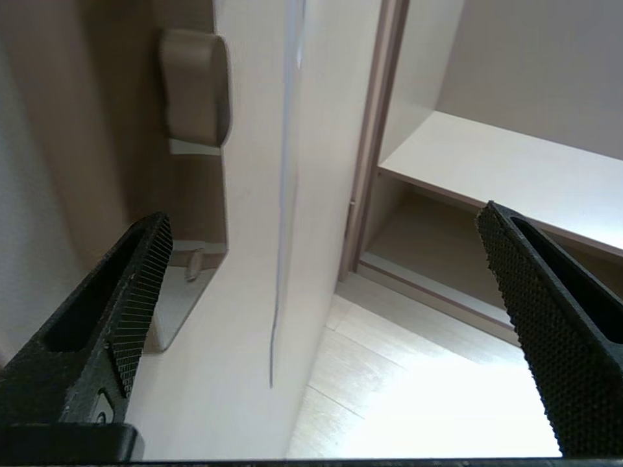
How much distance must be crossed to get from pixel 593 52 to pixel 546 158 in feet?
0.953

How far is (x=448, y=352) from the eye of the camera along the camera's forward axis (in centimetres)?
119.9

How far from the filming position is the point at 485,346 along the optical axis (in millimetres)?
1236

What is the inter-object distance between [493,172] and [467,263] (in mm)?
403

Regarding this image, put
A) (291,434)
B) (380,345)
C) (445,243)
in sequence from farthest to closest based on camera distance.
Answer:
(445,243), (380,345), (291,434)

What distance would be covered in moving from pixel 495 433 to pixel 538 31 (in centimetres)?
105.6

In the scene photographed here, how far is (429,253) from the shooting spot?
1.481 meters

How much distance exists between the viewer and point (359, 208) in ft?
3.898

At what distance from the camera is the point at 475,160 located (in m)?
1.219

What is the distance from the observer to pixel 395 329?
48.39 inches

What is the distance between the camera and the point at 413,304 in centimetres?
131.2

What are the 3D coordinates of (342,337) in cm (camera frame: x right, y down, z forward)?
(8.6, 29.0, 118.4)

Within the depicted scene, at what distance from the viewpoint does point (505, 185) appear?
1.151 metres

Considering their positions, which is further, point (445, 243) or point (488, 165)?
point (445, 243)

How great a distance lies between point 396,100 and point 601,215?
58.4 cm

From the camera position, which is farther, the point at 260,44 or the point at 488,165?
the point at 488,165

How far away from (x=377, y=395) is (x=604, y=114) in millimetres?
1003

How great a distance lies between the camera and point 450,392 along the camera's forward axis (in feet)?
3.620

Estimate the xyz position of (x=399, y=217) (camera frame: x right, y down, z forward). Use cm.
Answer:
(32.1, -5.8, 158.8)

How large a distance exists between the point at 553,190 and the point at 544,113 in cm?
28.6

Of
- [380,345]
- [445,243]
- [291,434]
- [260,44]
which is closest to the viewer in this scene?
[260,44]

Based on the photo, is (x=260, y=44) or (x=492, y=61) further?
(x=492, y=61)

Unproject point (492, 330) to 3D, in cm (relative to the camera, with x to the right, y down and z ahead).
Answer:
(53.1, 28.6, 127.1)
